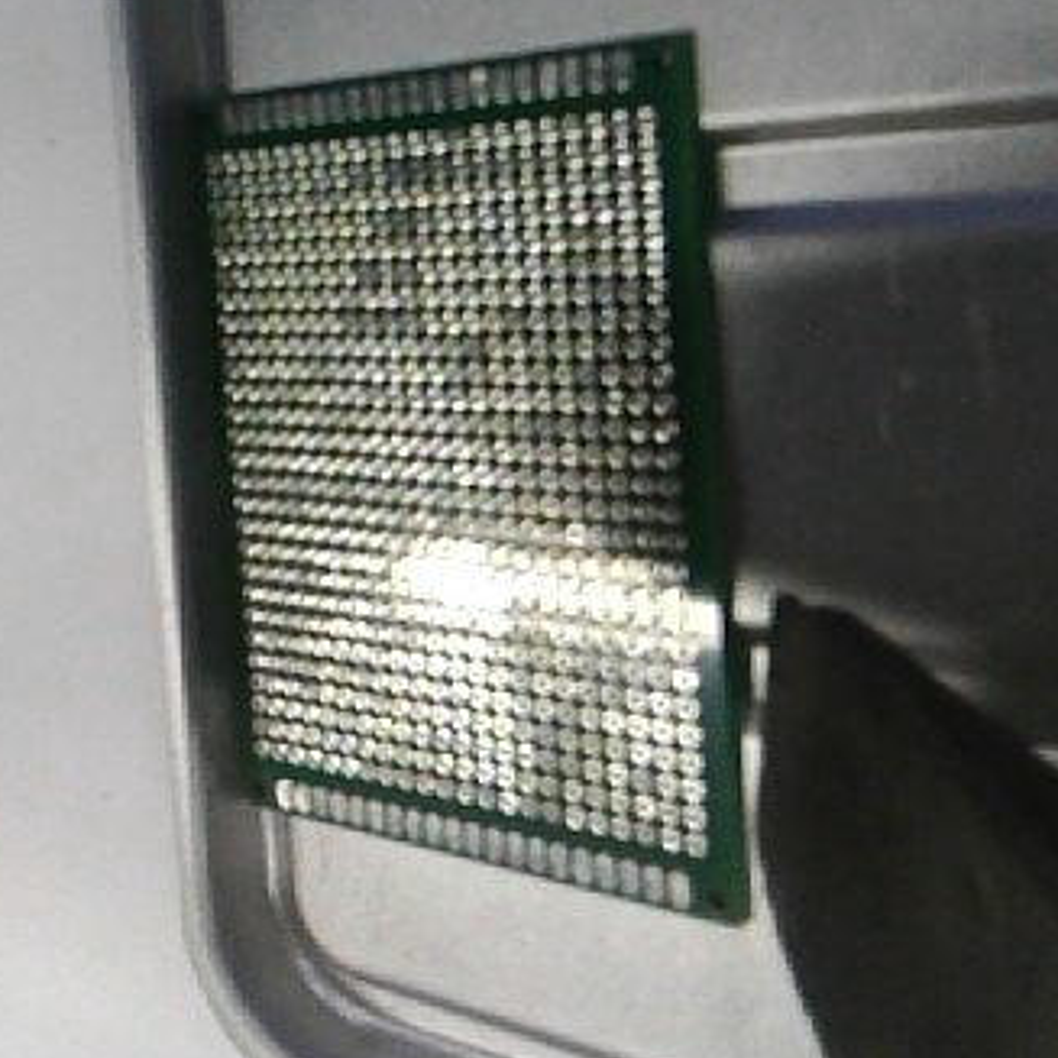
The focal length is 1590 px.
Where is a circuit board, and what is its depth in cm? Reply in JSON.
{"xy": [464, 283], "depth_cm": 15.4}
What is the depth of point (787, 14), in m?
0.131
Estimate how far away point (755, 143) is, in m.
0.135
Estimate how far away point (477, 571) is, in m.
0.156
